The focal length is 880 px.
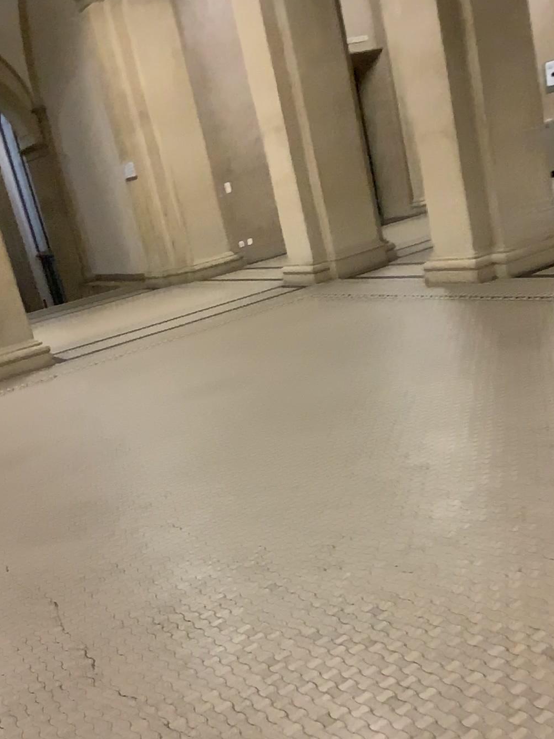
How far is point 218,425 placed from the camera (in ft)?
16.3

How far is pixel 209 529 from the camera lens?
3551mm

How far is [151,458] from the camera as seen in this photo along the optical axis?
4652 mm

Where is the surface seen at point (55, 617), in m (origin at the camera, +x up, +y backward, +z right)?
(-0.87, -3.09, -0.78)

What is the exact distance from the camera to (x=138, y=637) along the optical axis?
280 cm

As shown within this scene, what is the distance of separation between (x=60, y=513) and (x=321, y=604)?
6.04 feet

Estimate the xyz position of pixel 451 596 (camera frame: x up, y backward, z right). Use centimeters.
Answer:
(-68, -260, 52)

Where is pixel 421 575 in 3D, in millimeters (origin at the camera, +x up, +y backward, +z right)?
(-656, -2765, 462)

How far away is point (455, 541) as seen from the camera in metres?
2.94

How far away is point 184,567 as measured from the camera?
10.7 ft

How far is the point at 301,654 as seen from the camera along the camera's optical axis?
2.48 metres

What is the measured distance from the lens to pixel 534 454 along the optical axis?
11.6 feet

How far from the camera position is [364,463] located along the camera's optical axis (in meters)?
3.88
